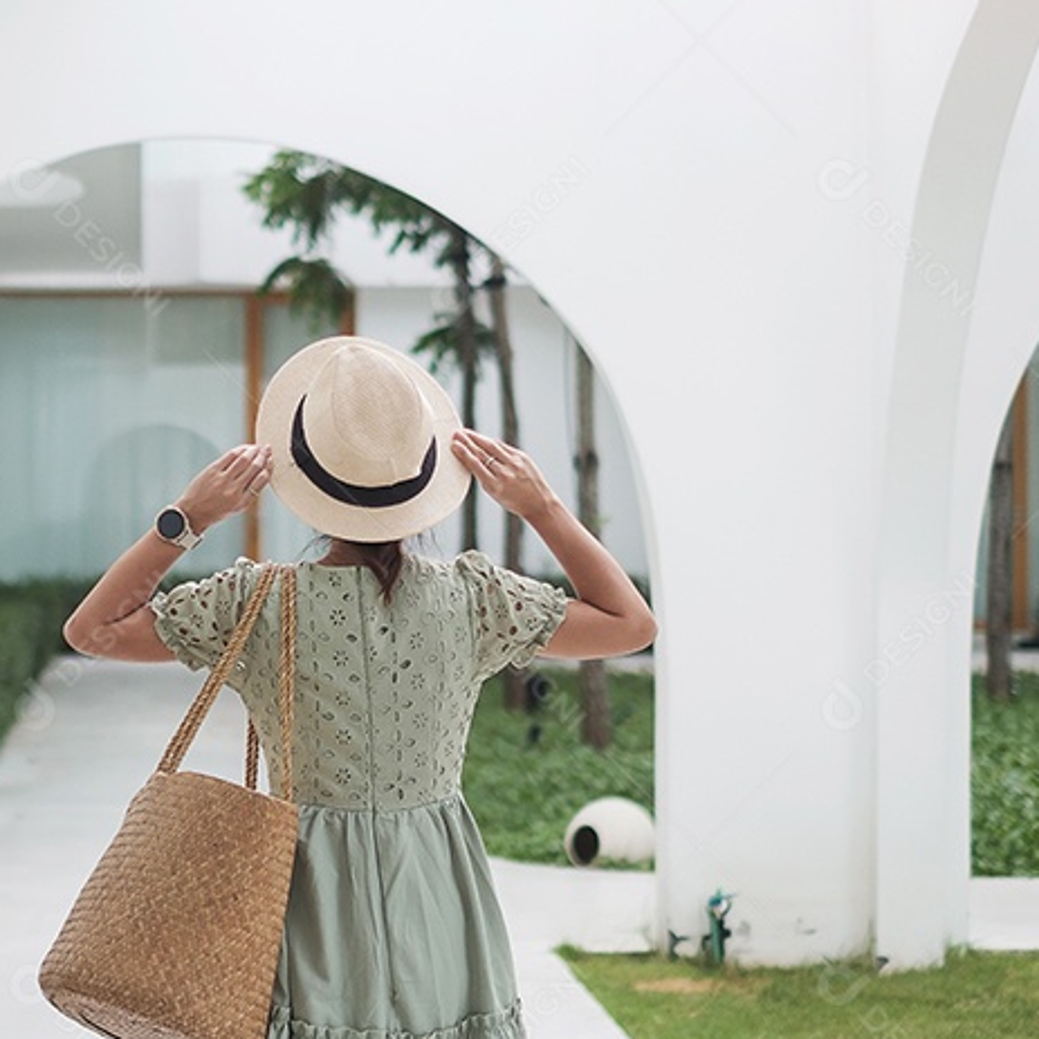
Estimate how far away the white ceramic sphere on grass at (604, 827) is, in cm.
790.2
